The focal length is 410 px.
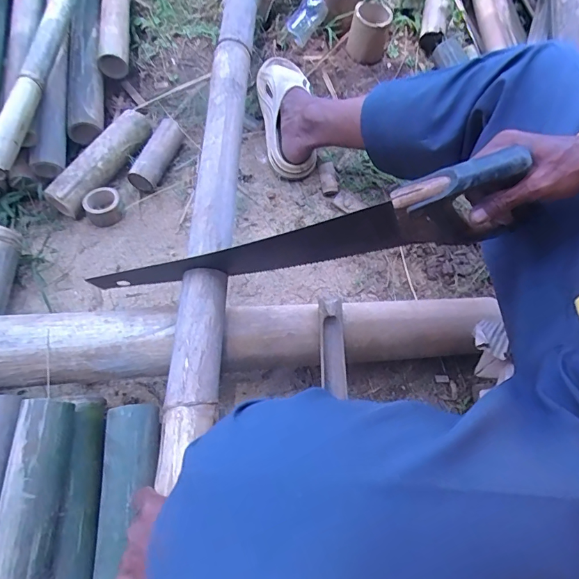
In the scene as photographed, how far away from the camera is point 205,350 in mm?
460

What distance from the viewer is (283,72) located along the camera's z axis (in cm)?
77.8

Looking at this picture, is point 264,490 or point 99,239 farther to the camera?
point 99,239

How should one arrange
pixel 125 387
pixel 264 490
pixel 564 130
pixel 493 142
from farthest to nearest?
pixel 125 387 → pixel 564 130 → pixel 493 142 → pixel 264 490

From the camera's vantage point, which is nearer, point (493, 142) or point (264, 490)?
point (264, 490)

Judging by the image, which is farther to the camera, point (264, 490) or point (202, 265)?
point (202, 265)

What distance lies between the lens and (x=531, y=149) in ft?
1.210

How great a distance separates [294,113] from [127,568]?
2.227ft

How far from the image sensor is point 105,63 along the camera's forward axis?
2.723ft

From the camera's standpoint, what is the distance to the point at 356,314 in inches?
22.90

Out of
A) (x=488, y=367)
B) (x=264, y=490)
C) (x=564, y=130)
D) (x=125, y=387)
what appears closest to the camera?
(x=264, y=490)

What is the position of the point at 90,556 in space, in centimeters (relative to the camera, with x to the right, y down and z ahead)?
(-22.1, 29.6, 45.3)

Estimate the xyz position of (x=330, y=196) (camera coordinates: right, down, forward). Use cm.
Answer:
(7.8, -17.5, 76.8)

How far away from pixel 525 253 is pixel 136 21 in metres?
0.924

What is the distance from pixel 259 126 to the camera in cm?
85.1

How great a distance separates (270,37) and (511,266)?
2.421ft

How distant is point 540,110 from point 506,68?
0.071 m

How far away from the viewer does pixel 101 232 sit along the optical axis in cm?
75.0

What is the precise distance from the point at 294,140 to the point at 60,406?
0.547 metres

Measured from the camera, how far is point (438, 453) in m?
0.172

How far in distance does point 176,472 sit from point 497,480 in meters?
0.321

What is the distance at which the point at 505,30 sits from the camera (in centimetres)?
84.7

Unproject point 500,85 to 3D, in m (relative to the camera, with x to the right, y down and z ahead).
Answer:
(0.247, -0.239, 0.479)
